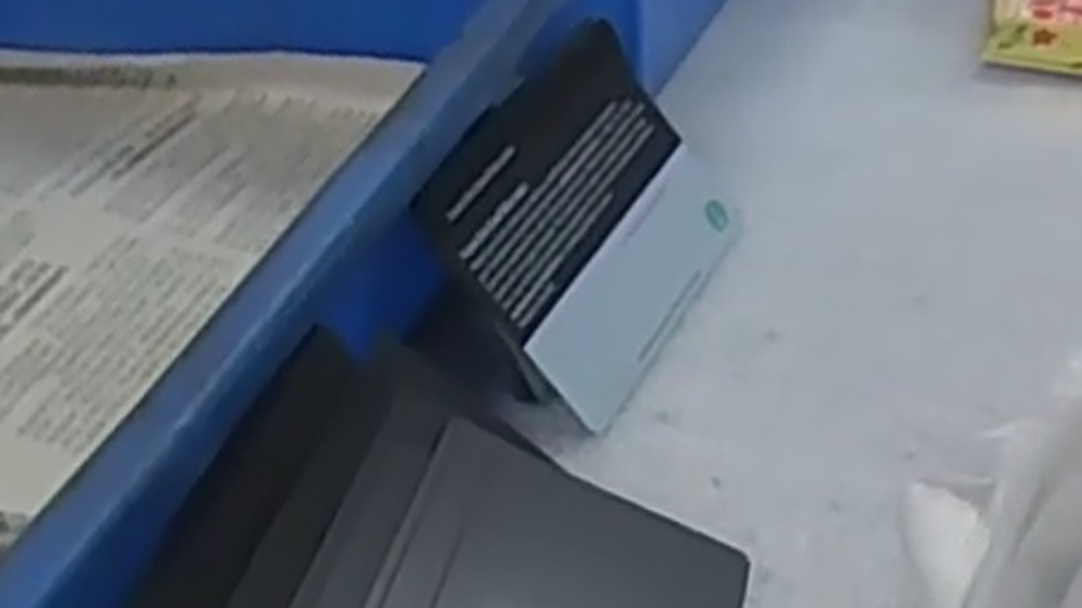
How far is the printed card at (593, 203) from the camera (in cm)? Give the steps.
Opposite edges: (481, 117), (650, 370)
Actual size ≈ 6.9 cm
Apparent size = √((650 - 481)² + (370 - 117)²) = 304 px
Focal length ≈ 1480 px
Depth = focal length · actual size / apparent size = 1480 · 6.9 / 304 = 33.6 cm
